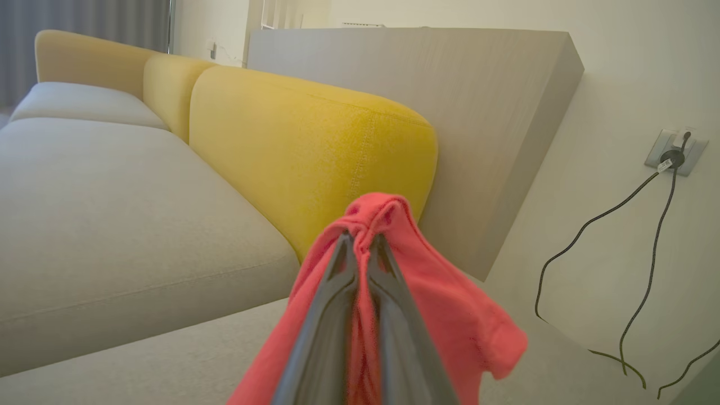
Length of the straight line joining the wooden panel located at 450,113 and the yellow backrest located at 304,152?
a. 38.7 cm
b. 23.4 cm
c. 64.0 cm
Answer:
a
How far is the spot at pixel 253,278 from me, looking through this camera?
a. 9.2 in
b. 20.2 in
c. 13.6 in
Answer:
b
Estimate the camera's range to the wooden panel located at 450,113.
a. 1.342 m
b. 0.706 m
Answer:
b
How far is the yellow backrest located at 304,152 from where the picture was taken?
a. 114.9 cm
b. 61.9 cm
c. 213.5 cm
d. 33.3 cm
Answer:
b
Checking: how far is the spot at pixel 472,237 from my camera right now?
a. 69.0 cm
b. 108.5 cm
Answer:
a
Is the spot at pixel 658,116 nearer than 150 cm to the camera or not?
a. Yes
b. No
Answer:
a
